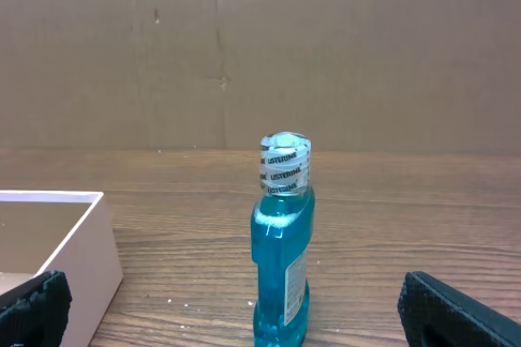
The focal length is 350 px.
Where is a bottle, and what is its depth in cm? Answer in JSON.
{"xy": [283, 208], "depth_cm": 21.1}
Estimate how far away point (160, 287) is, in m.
0.345
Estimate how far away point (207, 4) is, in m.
0.533
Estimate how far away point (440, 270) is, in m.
0.346
